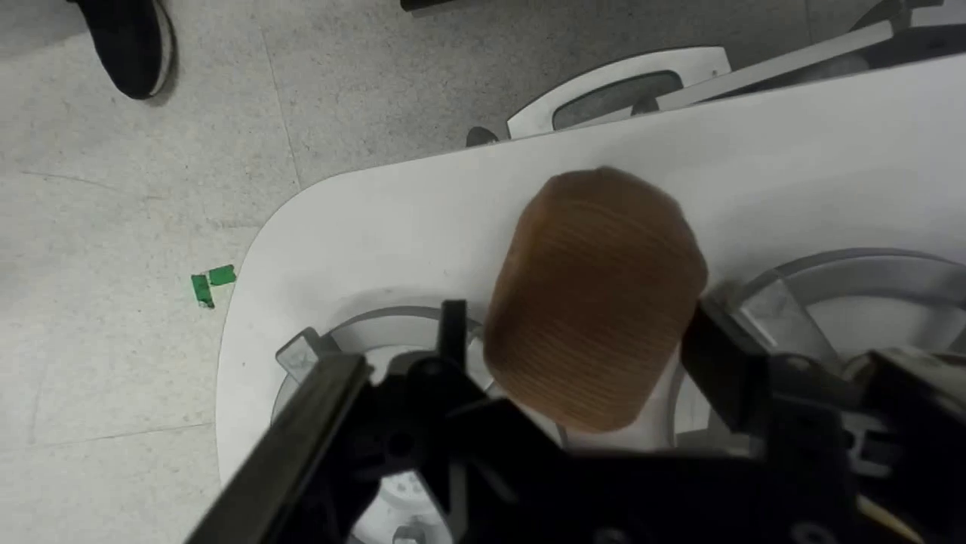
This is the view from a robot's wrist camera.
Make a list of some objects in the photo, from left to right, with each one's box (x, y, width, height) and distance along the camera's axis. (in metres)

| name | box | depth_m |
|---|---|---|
| black shoe | [72, 0, 102, 100] | 0.692 |
| green tape piece | [191, 274, 23, 35] | 0.782 |
| green tape piece | [208, 264, 28, 22] | 0.772 |
| white chair | [507, 47, 224, 92] | 0.312 |

